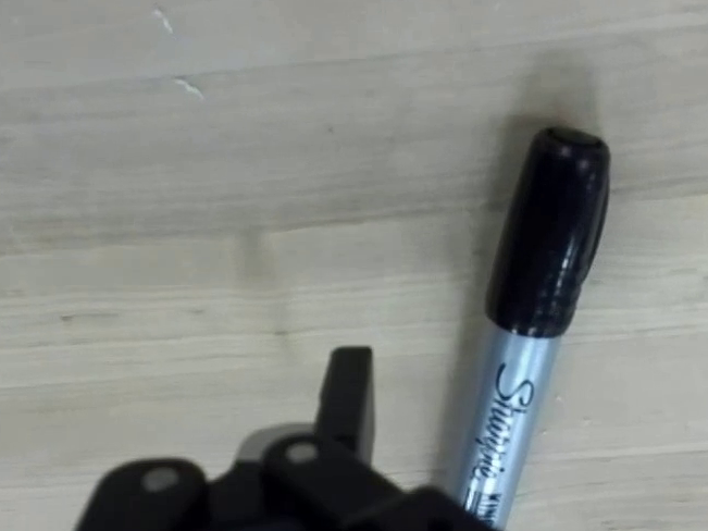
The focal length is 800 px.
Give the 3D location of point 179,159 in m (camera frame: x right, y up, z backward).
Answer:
(-0.044, 0.027, -0.211)

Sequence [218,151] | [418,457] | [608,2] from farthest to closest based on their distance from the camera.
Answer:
[418,457] → [218,151] → [608,2]

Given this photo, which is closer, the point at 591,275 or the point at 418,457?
the point at 591,275

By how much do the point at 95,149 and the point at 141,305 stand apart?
4.5 centimetres

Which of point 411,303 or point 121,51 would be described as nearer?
point 121,51

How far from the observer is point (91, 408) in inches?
9.77

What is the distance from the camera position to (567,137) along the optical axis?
183 mm

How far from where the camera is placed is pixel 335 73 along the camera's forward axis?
7.76 inches

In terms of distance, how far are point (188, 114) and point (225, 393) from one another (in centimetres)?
8.3

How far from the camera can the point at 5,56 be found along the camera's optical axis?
0.669 feet

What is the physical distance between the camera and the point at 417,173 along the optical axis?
206 mm

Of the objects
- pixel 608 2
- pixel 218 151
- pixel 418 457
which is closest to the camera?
pixel 608 2

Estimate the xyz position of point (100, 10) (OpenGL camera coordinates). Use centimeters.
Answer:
(-5.8, 5.9, -19.7)

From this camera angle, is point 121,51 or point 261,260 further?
point 261,260

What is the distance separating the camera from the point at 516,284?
0.641 ft

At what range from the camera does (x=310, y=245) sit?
8.56 inches

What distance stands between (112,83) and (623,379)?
6.26 inches

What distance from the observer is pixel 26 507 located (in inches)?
10.54

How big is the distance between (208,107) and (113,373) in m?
0.09

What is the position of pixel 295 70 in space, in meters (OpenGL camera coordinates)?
(-0.014, 0.047, -0.198)

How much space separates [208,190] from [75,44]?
4.6cm

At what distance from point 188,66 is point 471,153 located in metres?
0.07

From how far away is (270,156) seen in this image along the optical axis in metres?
0.21
